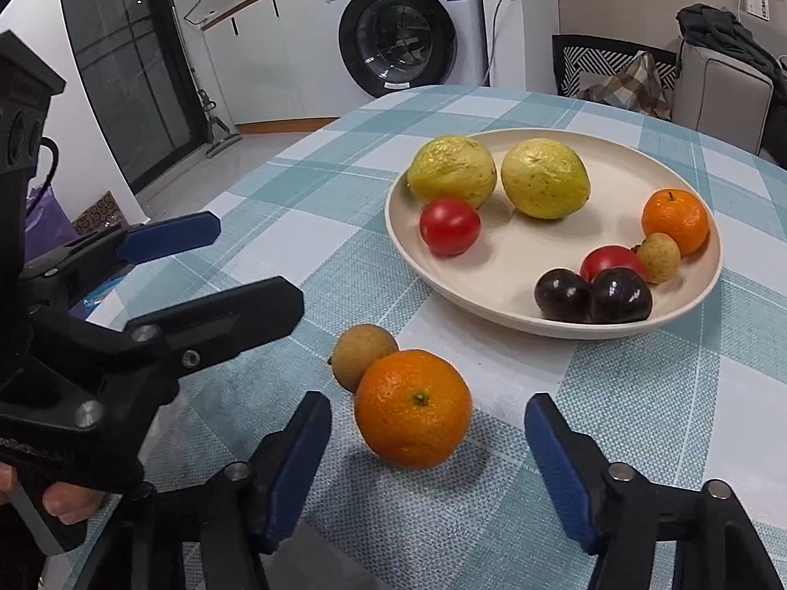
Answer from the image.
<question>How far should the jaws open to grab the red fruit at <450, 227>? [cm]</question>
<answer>3.2</answer>
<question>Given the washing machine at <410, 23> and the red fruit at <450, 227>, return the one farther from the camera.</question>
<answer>washing machine</answer>
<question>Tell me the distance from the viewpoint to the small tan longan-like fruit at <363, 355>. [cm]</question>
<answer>13.3</answer>
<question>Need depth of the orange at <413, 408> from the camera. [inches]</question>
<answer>4.2</answer>
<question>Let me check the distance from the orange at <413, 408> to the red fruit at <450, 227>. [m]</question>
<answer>0.101</answer>
